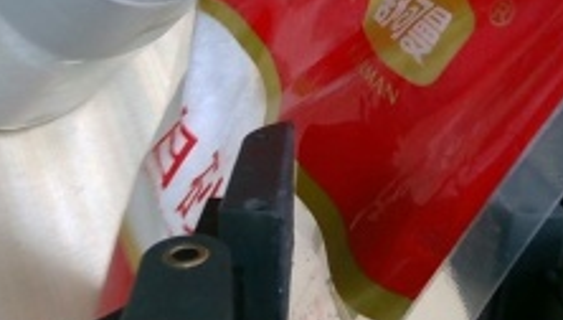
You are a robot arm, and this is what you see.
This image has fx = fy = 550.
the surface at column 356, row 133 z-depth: 10.3 cm
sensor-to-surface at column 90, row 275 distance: 23.2 cm
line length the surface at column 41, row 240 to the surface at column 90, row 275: 2.4 cm
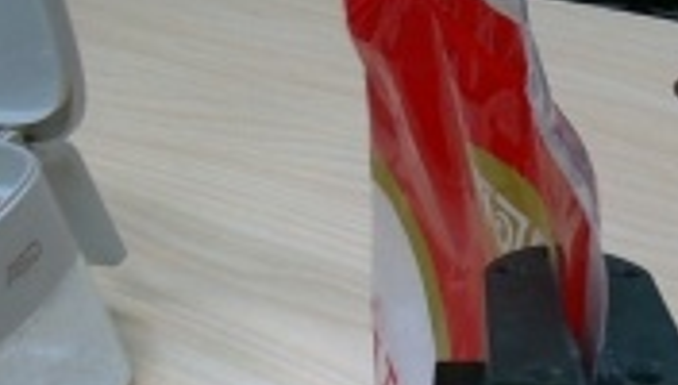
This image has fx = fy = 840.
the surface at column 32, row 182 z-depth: 28.3 cm
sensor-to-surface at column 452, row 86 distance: 9.8 cm
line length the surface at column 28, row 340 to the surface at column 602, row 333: 23.7 cm
